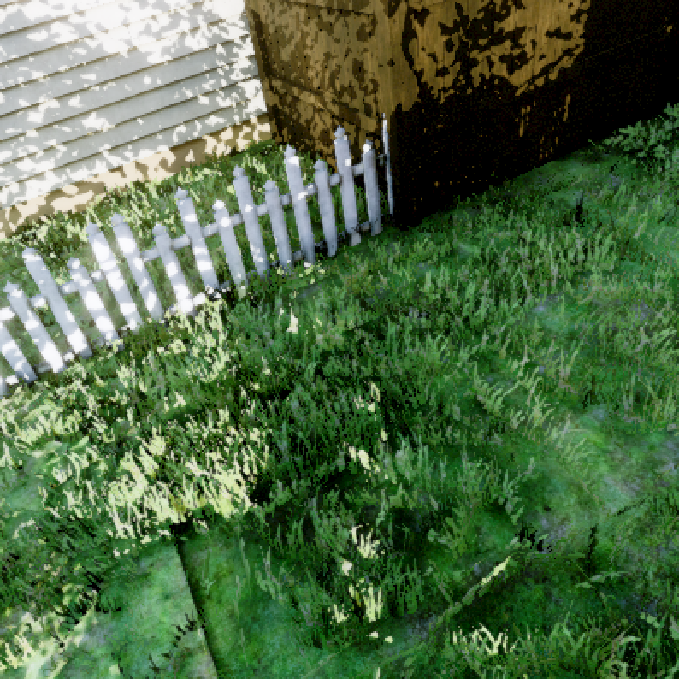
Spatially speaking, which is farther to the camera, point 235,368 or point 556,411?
point 235,368

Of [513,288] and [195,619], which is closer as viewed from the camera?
[195,619]

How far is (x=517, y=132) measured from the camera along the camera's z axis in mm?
5225

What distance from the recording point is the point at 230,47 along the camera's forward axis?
6.23 metres

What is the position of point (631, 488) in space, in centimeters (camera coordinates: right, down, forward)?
(145, 73, 313)

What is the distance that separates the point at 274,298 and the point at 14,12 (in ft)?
13.6

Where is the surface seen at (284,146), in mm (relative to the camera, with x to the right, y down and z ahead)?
(-728, -2548, 6904)

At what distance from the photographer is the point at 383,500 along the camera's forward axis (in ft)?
9.84

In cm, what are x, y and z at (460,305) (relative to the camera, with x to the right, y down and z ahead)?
(84, -27, 409)

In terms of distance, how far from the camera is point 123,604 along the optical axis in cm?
287

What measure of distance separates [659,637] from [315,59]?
5.05m

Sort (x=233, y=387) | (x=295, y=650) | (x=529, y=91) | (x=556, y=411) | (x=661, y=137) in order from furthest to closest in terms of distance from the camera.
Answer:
(x=661, y=137), (x=529, y=91), (x=233, y=387), (x=556, y=411), (x=295, y=650)

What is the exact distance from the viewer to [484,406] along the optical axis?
3577mm

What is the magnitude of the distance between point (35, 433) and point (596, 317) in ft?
13.0

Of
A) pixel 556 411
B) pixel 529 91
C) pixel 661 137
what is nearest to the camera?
pixel 556 411

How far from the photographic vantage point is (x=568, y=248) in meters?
4.55

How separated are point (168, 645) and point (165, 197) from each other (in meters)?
4.82

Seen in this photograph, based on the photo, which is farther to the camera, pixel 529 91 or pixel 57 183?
pixel 57 183

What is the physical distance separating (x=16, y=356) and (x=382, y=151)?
3.59 metres

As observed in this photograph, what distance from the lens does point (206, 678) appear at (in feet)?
8.56

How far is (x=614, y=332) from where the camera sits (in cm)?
392

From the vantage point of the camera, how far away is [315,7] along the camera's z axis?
481 centimetres

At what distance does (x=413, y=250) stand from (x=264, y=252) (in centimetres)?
131
